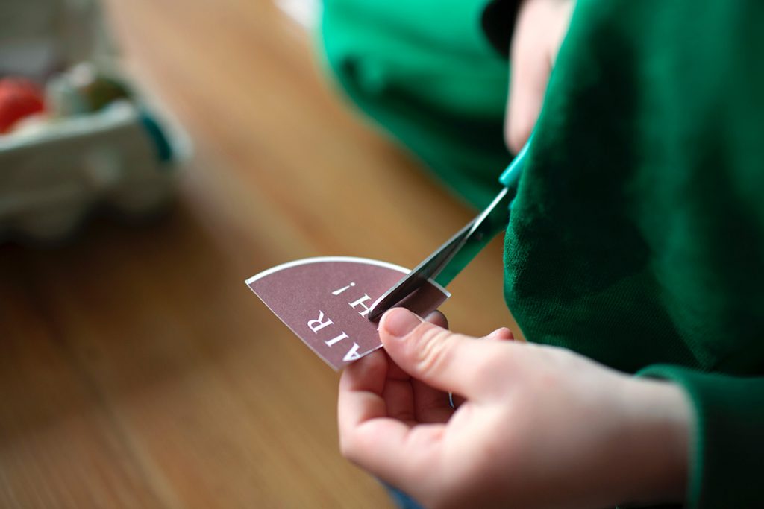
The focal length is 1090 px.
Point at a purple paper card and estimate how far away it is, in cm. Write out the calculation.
Position in the image: (337, 302)
Opposite edges: (257, 296), (439, 305)
Span in pixels = √((439 - 257)² + (305 - 296)²) = 182 px
Physical span ≈ 6.7 cm
Distance from the camera = focal length · physical span / span in pixels = 1090 · 6.7 / 182 = 40.1 cm
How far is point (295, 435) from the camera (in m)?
0.531
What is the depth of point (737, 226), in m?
0.371
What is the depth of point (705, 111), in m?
0.366
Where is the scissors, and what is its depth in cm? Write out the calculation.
Position in the image: (459, 243)
Opposite edges: (372, 320), (530, 144)
Span in pixels = √((530 - 372)² + (320 - 144)²) = 237 px
Physical span ≈ 9.2 cm
Distance from the camera = focal length · physical span / span in pixels = 1090 · 9.2 / 237 = 42.3 cm
